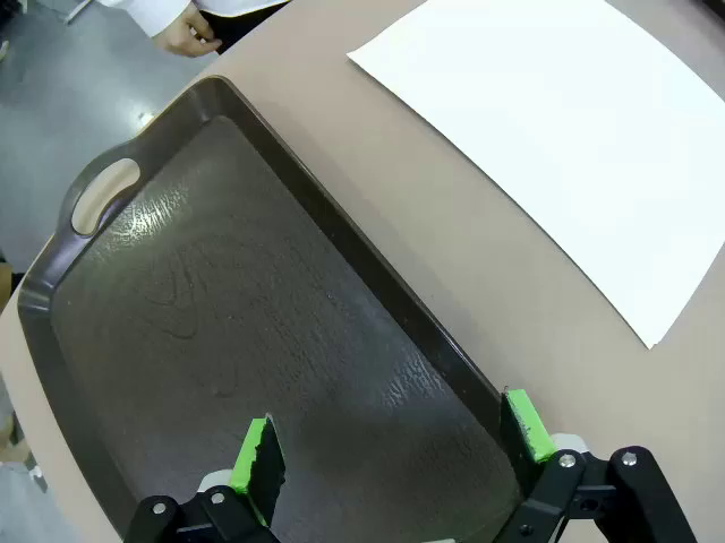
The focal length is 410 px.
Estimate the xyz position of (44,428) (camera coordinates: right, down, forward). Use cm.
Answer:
(-29.6, 14.3, 28.4)

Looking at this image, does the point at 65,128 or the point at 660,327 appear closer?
the point at 660,327

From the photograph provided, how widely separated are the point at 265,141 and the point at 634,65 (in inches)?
11.47

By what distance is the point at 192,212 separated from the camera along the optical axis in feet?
0.905

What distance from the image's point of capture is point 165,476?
0.249 m

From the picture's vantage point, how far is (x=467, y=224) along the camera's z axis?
0.245 meters

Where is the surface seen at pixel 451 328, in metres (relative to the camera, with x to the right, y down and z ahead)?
(0.054, 0.031, 0.238)

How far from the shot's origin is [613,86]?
0.240 m

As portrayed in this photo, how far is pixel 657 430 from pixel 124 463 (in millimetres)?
382

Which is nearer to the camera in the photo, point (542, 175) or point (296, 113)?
point (542, 175)

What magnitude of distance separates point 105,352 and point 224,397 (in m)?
0.114

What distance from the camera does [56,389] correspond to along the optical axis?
0.266 m

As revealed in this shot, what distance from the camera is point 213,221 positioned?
27.1 cm

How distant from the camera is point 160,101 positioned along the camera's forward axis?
1.353 m

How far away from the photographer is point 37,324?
28.4 cm

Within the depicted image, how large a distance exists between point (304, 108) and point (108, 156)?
165mm

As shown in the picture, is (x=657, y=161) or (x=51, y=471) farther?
(x=51, y=471)

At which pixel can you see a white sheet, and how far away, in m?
(566, 136), 0.242 m
